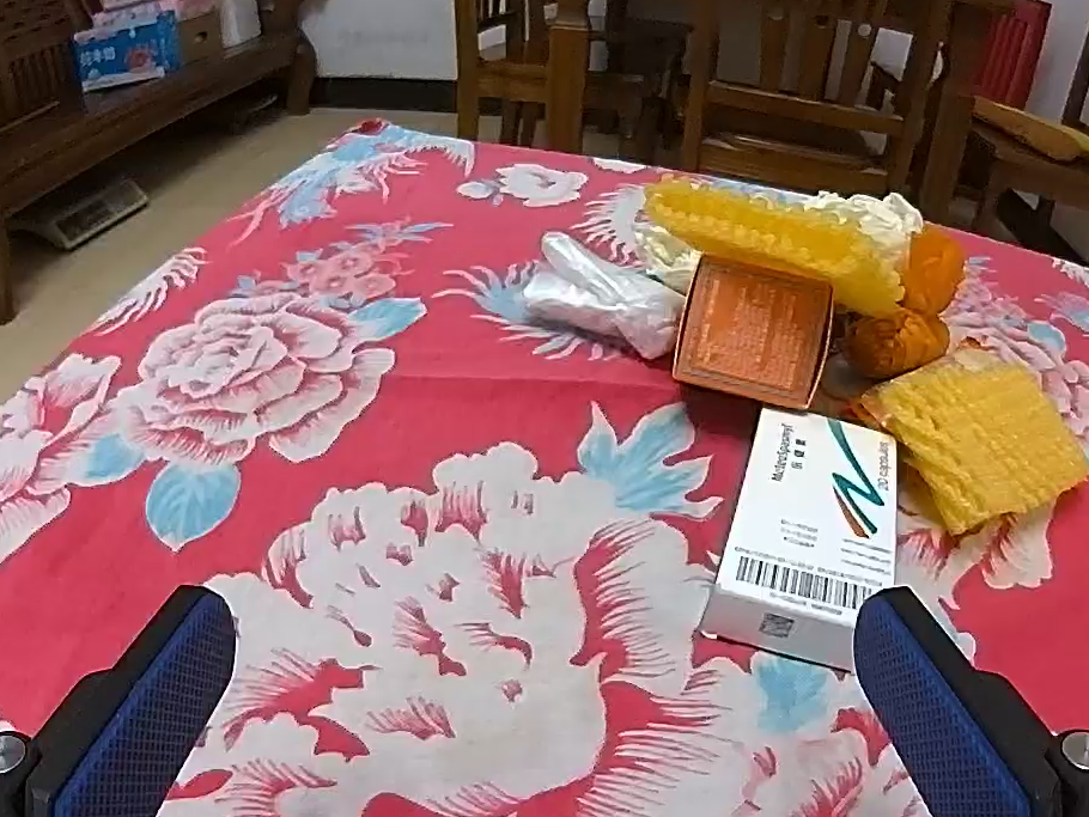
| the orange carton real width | 5.1 cm |
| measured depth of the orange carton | 24.4 cm |
